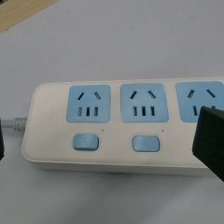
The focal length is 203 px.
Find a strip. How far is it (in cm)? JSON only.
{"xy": [137, 123], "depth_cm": 14.7}
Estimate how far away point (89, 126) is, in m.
0.15
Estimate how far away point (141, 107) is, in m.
0.15
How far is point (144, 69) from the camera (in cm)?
20.4
